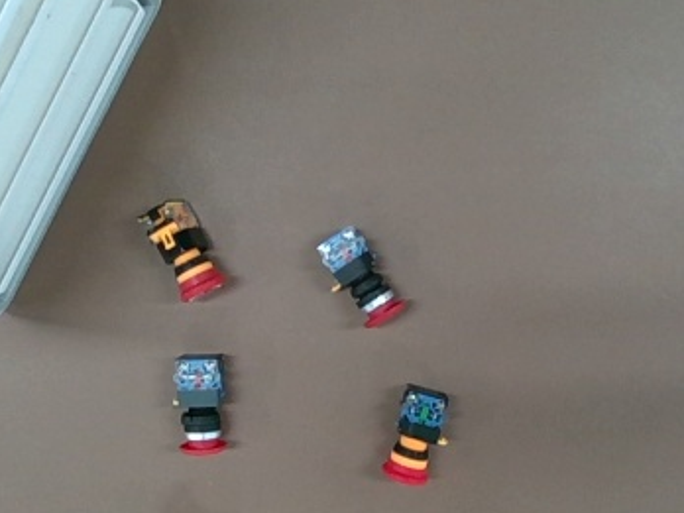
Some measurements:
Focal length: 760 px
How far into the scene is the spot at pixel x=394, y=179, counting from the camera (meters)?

0.609 m

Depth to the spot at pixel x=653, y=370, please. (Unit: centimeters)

61.5 cm

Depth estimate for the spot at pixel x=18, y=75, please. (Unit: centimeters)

47.0 cm

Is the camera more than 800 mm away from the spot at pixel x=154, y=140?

no

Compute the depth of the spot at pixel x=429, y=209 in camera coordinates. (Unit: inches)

24.0 in

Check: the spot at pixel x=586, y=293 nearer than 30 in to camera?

yes

